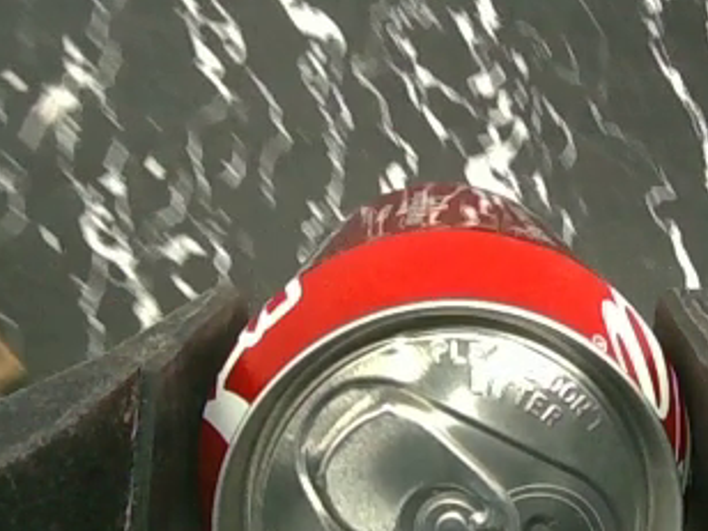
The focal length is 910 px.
Input: Is the spot at pixel <205, 506> less than 20 centimetres out from the lens? Answer yes or no.
Output: Yes.
Input: Checking: how far is the spot at pixel <26, 472> from my camera right now? Tell me briefly.
Output: Looks like 8.4 centimetres.
Input: Which object lies further away from the lens, the spot at pixel <419, 217> or the spot at pixel <497, 396>? Tell me briefly.
Output: The spot at pixel <419, 217>, I'd say.
Input: Determine the distance from the spot at pixel <26, 472> to the spot at pixel <612, 375>. Tell me briefly.
Output: Around 6.0 centimetres, point to point.
Input: the spot at pixel <359, 3> or the spot at pixel <612, 375> nearer to camera
Tell me briefly.
Output: The spot at pixel <612, 375> is closer.
Input: Where along the depth axis is the spot at pixel <185, 60>, counting from the camera? Tell me briefly.
Output: About 50.3 centimetres.
Input: What's the distance between the spot at pixel <205, 506> and the spot at pixel <185, 60>? Tell me briefly.
Output: That's roughly 40.7 centimetres.
